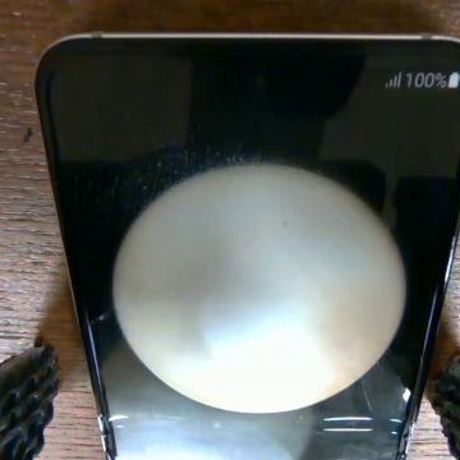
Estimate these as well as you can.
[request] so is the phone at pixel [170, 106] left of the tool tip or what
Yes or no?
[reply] yes
